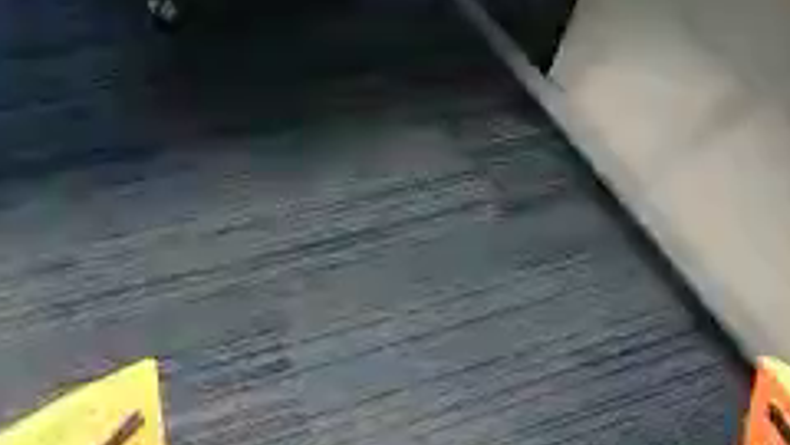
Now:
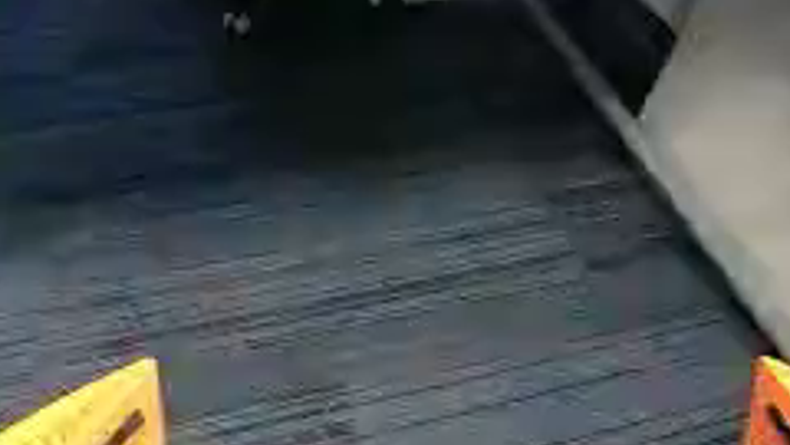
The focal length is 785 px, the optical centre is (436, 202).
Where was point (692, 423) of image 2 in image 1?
[603, 338]
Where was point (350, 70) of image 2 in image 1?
[276, 48]
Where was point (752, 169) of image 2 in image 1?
[646, 112]
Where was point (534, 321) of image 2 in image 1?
[457, 261]
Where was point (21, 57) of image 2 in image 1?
out of view
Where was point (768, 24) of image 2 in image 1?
out of view
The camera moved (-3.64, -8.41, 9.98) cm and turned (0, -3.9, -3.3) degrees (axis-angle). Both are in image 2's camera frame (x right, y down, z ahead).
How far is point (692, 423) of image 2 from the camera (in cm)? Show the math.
In image 1: (603, 338)
Lens distortion: small
Without the rotation = (603, 338) rotated by (0, 3.9, 3.3) degrees = (651, 351)
Parallax in y = 351 - 423 = -72 px
Pixels from centre = 351 - 202 = 149 px
Depth = (focal length × move down - pixels from centre × move ahead) / parallax = (785 × (-8.41) - 149 × 9.98) / (-72) = (-6601.85 - 1487.02) / (-72) = -8088.87 / (-72) = 112.3 cm
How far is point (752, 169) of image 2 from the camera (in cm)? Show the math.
In image 1: (646, 112)
Lens distortion: small
Without the rotation = (646, 112) rotated by (0, 3.9, 3.3) degrees = (709, 124)
Parallax in y = 124 - 169 = -45 px
Pixels from centre = 124 - 202 = -78 px
Depth = (focal length × move down - pixels from centre × move ahead) / parallax = (785 × (-8.41) - (-78) × 9.98) / (-45) = (-6601.85 - (-778.44)) / (-45) = -5823.41 / (-45) = 129.4 cm
